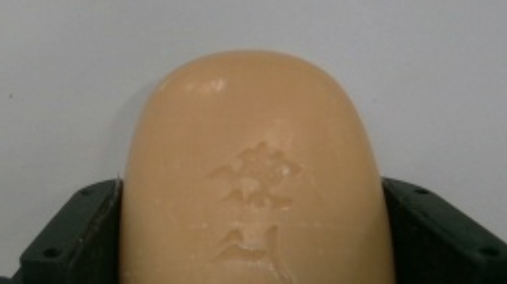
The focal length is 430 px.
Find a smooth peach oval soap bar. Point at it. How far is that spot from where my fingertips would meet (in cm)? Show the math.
Where the fingertips would meet: at (241, 212), depth ≈ 11.4 cm
Smooth peach oval soap bar: at (259, 283), depth ≈ 7.1 cm
Forward = object depth − fingertip depth = 7.1 − 11.4 = -4.3 cm
Right of the fingertips ≈ -0.1 cm
Down from the fingertips ≈ 0.9 cm
Total distance = √(forward² + right² + down²) = √((-4.3)² + (-0.1)² + 0.9²) = 4.4 cm
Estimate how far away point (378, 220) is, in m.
0.082
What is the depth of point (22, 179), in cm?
11.5
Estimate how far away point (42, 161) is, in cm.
11.6
